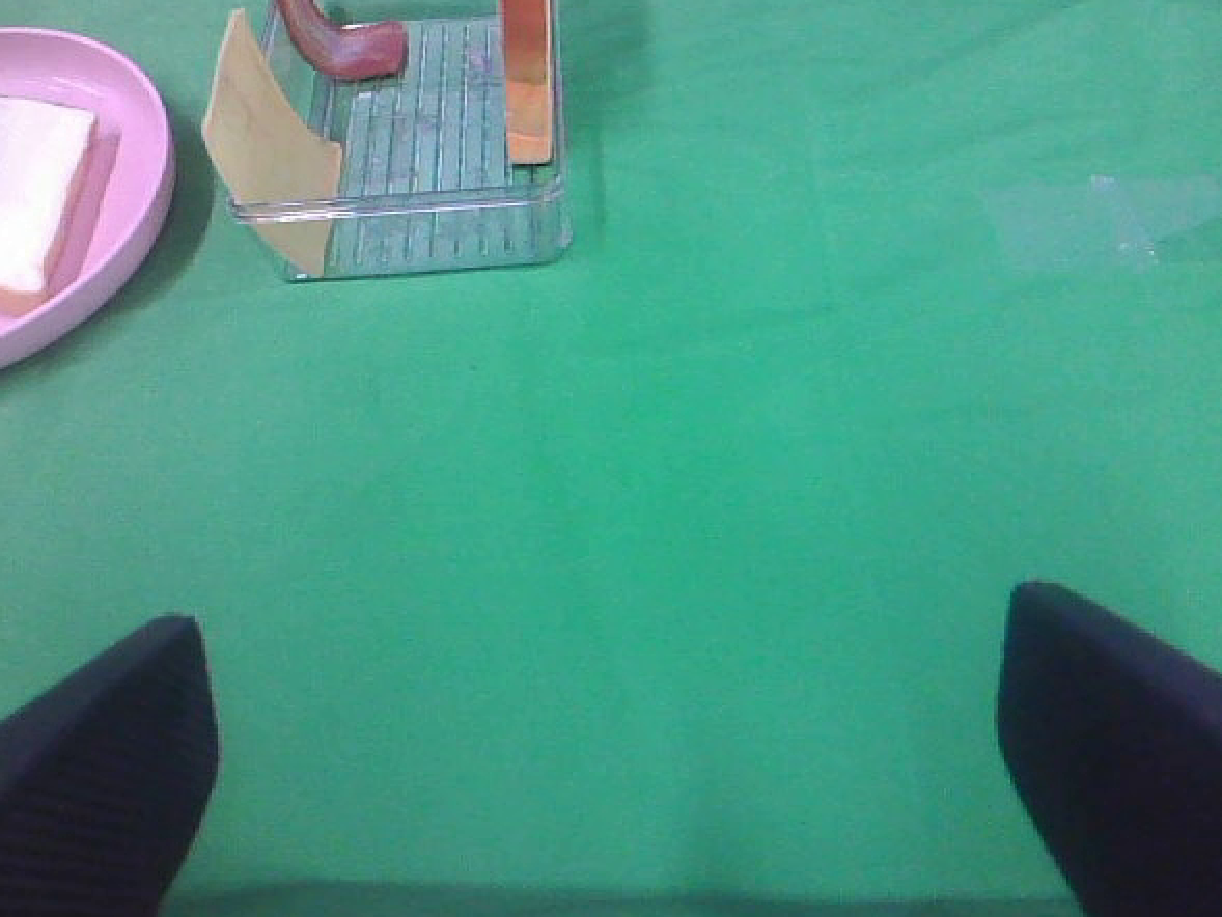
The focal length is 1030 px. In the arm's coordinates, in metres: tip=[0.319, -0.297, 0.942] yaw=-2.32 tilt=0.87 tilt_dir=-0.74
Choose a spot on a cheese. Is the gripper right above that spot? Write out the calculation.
Cheese: at (5, 158)
Going straight down, the gripper lands at: (573, 857)
Error right in the picture ~ -0.247 m
Error up in the picture ~ 0.281 m
Picture right, in the arm's axes = (cos(yaw), sin(yaw)) = (cos(-2.32), sin(-2.32)) = (-0.681, -0.732)
Picture up, in the arm's axes = (-sin(yaw), cos(yaw)) = (0.732, -0.681)
Move = error right * picture right + error up * picture up = -0.247 * (-0.681, -0.732) + 0.281 * (0.732, -0.681) = (0.374, -0.011) m
Goal = tip + move = (0.319, -0.297) + (0.374, -0.011) = (0.693, -0.308) m
Length of the move = sqrt(0.374**2 + (-0.011)**2) = 0.374 m
Lined up (within 0.02 m)? 0.374 >= 0.02, so no
